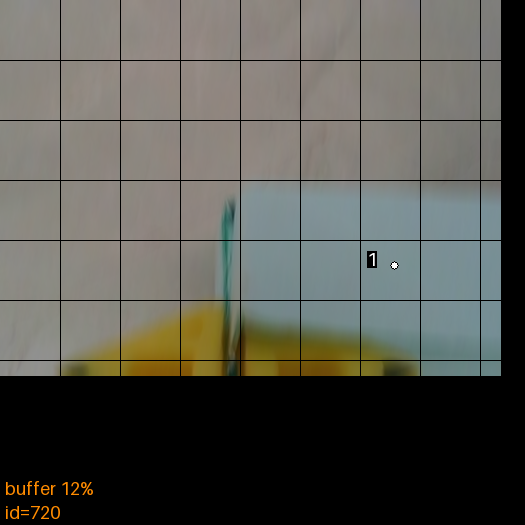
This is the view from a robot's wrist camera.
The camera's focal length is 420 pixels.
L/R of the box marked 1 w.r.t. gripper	Right
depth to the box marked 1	9 centimetres
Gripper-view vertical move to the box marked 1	Up
